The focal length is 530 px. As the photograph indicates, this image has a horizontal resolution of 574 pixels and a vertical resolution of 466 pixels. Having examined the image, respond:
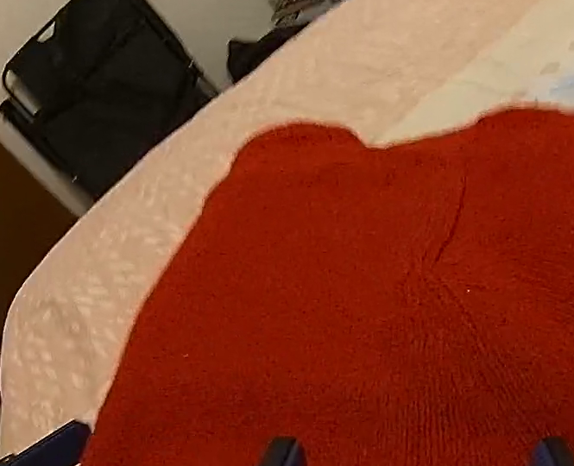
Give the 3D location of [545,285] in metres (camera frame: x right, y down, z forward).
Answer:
(0.075, 0.014, 0.141)

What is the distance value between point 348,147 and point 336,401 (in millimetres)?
173

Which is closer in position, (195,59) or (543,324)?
(543,324)

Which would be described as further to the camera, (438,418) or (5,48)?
(5,48)

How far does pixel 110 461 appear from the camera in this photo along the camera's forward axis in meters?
0.180

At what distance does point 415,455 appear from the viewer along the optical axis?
0.122m

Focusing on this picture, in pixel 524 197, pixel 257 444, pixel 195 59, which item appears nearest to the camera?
pixel 257 444

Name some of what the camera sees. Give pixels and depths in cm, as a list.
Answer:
- black bag (99, 64): 163.4 cm

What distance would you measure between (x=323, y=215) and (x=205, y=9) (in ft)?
6.190

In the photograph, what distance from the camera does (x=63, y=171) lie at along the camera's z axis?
5.624ft

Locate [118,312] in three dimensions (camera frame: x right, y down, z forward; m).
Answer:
(-0.121, 0.052, 0.361)

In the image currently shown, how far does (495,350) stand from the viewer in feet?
0.430

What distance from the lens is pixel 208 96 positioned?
1794mm

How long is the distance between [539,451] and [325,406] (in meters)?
0.066

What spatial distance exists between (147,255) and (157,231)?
2.5 centimetres

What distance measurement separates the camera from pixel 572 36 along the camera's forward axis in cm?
29.6

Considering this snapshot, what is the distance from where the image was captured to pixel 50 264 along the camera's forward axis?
536 mm

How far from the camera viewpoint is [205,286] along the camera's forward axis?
0.745ft
